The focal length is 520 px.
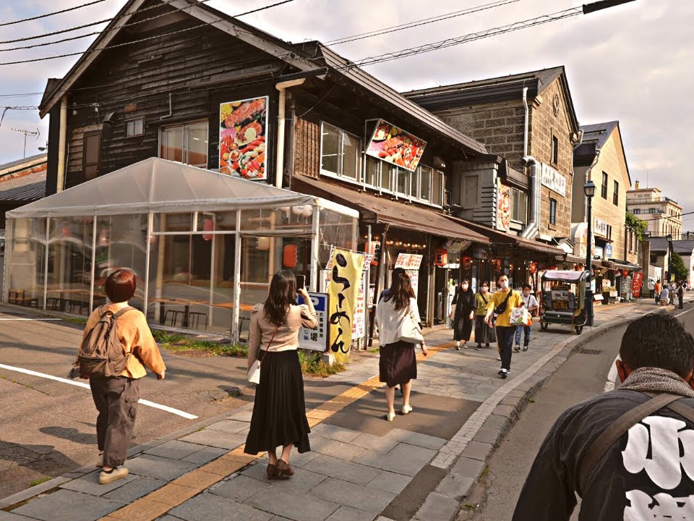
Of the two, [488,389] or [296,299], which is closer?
[296,299]

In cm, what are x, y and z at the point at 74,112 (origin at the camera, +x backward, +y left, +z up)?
(-1765, 904, 492)

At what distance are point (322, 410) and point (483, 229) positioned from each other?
1295 centimetres

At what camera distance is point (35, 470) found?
4.79 meters

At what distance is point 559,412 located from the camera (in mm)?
7291

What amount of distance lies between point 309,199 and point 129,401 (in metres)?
5.93

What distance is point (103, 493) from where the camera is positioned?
4.22 m

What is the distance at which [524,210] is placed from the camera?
23228 millimetres

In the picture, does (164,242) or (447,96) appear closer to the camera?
(164,242)

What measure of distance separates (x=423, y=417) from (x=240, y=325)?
578cm

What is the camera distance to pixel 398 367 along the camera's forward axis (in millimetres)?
6678

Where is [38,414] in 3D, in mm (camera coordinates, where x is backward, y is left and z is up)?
(-6184, 3570, -1791)

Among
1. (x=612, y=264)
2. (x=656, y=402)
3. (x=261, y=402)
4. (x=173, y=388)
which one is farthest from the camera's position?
(x=612, y=264)

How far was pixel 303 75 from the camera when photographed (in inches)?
462

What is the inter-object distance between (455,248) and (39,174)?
67.5ft

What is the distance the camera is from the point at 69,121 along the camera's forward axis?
1772 cm

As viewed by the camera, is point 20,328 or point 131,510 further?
point 20,328

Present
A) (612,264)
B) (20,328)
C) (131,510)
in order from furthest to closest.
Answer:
(612,264) → (20,328) → (131,510)

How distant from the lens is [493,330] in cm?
1391

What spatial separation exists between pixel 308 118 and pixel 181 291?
520 cm

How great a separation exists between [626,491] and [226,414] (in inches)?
220

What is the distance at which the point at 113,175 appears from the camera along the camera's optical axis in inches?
528

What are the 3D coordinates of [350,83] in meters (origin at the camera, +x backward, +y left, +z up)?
(-12.31, -0.09, 4.20)
